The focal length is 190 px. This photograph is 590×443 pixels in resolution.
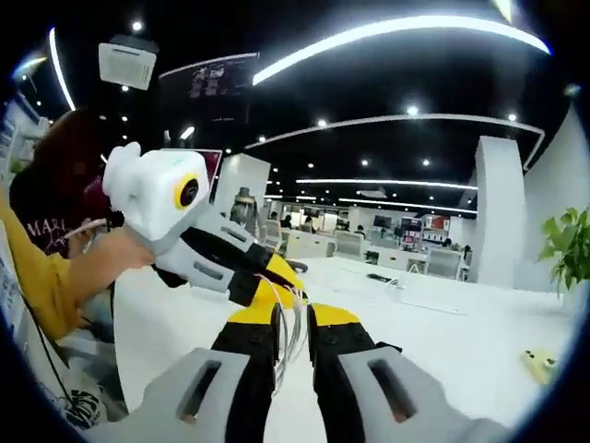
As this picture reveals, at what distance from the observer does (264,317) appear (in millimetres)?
91

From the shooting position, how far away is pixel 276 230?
358.9 cm

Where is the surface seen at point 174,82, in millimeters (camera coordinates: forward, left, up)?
(651, 594, 684)

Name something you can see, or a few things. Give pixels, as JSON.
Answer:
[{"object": "seated person", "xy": [44, 198]}, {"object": "black Velcro strap", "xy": [384, 345]}, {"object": "earphone cable", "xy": [295, 325]}]

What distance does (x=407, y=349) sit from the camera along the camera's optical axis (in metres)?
0.214

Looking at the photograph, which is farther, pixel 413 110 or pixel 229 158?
pixel 229 158

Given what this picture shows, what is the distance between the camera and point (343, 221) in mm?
5241

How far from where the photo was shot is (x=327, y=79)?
2148 mm

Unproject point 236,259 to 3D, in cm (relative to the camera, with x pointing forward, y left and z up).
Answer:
(17.5, 5.4, -3.7)

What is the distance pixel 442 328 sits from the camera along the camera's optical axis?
0.277 metres

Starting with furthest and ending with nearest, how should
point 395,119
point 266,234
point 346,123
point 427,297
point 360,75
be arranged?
1. point 266,234
2. point 346,123
3. point 395,119
4. point 360,75
5. point 427,297

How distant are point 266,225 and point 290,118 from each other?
7.023 feet

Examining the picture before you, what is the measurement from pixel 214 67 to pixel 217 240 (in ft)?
2.888

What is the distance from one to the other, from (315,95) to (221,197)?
131.99 inches

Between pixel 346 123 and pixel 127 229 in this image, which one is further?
pixel 346 123

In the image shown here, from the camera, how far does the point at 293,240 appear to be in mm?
3323

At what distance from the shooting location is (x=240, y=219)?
1.817 feet

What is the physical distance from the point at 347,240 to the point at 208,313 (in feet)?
8.098
